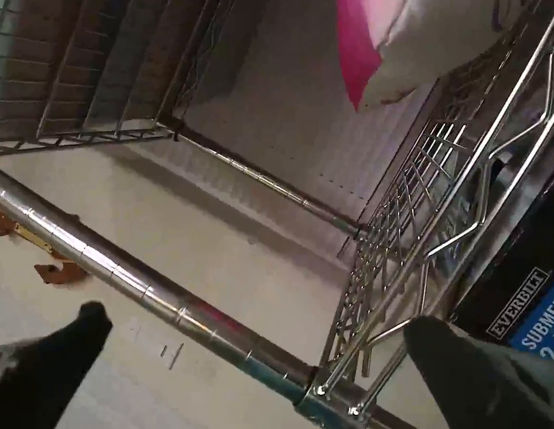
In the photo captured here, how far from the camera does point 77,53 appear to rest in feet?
1.527

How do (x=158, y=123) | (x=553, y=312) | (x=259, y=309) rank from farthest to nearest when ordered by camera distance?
(x=259, y=309), (x=158, y=123), (x=553, y=312)

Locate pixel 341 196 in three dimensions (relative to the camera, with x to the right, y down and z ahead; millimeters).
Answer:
(114, -32, 822)

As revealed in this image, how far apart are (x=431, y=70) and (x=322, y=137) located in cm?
55.0

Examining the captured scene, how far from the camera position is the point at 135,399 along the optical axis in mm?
1006

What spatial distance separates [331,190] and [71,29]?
0.506 metres

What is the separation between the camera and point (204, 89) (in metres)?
0.828

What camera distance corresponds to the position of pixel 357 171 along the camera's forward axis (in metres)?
0.803

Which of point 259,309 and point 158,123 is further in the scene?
point 259,309

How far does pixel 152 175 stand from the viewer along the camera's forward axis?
2.835ft

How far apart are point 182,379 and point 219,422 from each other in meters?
0.119

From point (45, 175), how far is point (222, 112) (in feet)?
1.342

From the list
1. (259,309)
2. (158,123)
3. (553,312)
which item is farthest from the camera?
(259,309)

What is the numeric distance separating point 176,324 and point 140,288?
30 mm

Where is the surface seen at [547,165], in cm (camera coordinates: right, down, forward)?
(16.2, -2.9, 27.4)

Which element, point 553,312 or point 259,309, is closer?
point 553,312

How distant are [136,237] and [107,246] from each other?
64.9 cm

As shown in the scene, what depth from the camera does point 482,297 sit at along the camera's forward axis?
29.8cm

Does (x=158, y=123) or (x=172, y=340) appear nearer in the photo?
(x=158, y=123)

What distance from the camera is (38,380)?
3.28 inches

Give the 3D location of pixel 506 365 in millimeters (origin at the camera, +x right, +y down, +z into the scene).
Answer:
(43, 28, 85)

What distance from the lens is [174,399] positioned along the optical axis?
3.199 feet

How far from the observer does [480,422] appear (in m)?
0.087
